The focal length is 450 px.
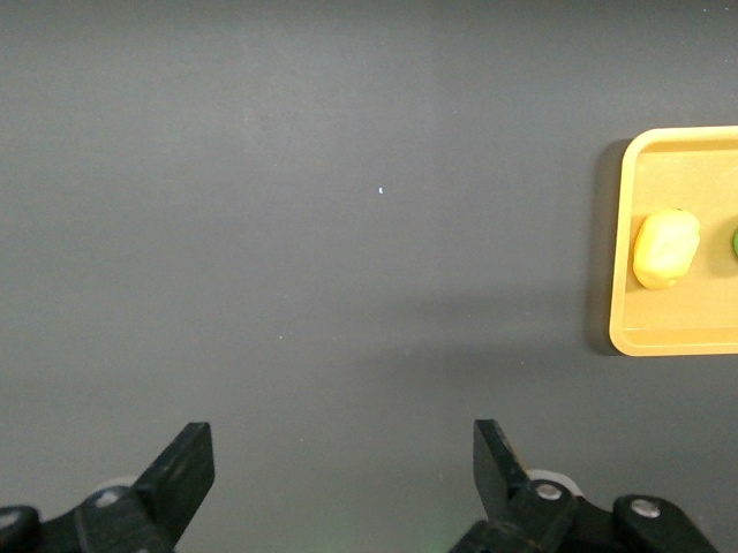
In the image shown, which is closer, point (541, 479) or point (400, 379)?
point (541, 479)

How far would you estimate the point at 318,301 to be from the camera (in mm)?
561

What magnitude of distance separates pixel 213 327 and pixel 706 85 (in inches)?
25.55

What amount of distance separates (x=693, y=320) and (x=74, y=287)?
2.563 ft

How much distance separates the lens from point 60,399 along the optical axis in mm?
593

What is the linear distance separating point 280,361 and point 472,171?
33.6cm

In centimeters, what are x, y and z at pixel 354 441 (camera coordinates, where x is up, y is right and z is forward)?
(-21.6, -2.4, 60.1)

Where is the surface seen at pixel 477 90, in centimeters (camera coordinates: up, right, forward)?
(21.8, 12.0, 50.7)

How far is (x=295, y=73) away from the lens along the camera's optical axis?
50.5 centimetres

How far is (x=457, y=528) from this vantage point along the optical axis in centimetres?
62.7

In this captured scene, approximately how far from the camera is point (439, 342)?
57.0cm

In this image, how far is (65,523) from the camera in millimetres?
104

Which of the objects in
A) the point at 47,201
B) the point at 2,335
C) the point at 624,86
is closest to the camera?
the point at 624,86

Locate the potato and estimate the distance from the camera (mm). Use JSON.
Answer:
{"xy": [667, 248], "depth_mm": 491}

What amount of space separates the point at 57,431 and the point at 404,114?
2.029 ft

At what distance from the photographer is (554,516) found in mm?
97

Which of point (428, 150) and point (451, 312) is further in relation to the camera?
point (451, 312)

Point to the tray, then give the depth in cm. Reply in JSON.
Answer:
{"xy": [680, 327], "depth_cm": 55.7}

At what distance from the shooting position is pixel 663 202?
0.527m
